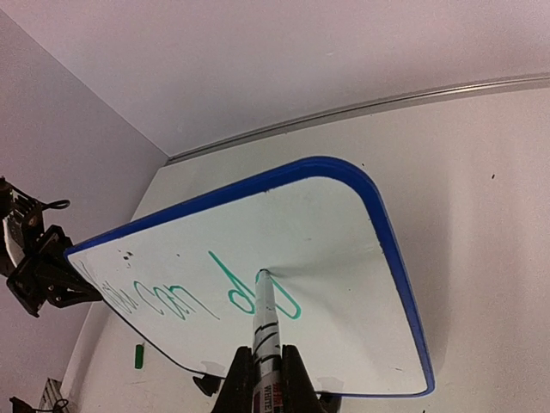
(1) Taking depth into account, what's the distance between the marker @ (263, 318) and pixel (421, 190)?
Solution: My estimate is 268 millimetres.
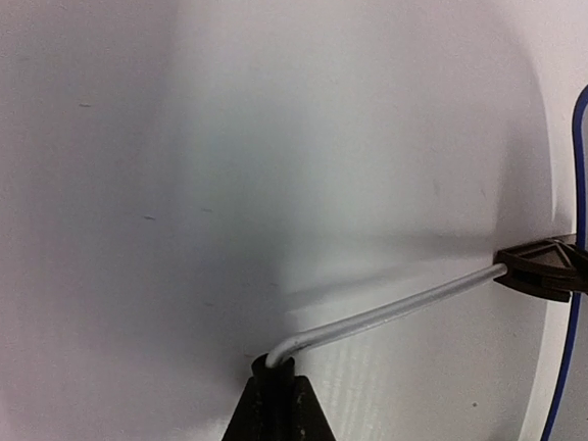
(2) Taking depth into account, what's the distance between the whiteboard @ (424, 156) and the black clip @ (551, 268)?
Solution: My estimate is 72 millimetres.
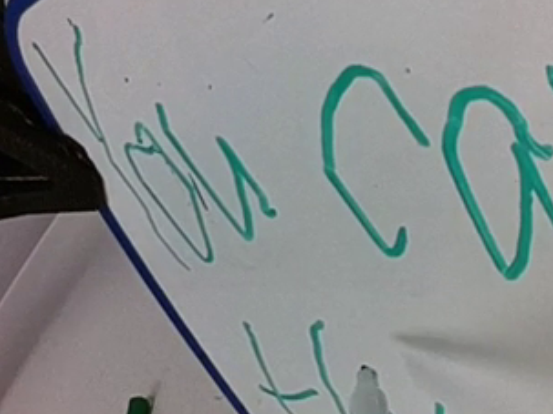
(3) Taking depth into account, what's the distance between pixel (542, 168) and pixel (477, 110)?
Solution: My estimate is 15 millimetres.
